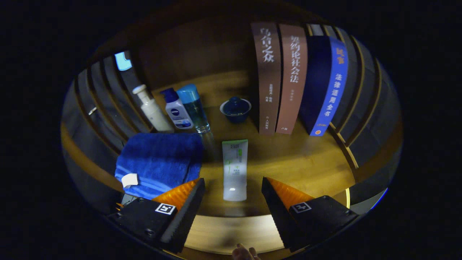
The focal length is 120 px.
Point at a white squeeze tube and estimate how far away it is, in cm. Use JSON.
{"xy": [235, 169], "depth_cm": 20.5}
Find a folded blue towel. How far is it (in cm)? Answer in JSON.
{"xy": [158, 162], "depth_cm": 16.7}
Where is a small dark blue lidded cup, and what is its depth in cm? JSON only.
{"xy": [235, 109], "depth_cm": 26.7}
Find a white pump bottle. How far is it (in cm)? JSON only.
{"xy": [151, 110], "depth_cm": 22.7}
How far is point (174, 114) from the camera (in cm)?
26.9
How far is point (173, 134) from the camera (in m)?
0.213
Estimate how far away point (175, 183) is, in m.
0.146
